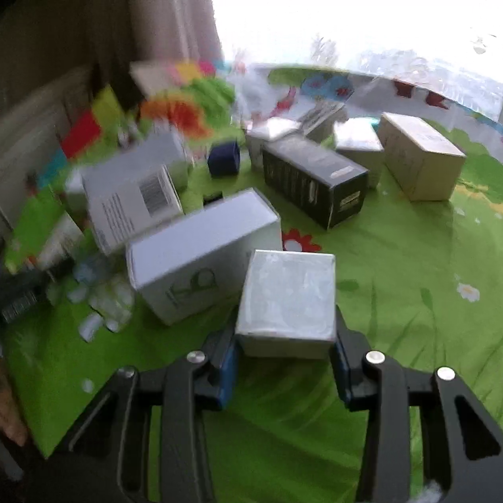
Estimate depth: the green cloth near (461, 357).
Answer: ~0.102 m.
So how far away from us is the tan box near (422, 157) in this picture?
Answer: ~0.169 m.
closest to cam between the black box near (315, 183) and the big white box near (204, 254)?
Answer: The big white box.
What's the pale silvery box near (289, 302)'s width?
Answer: ~0.039 m.
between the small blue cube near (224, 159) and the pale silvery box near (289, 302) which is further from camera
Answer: The small blue cube.
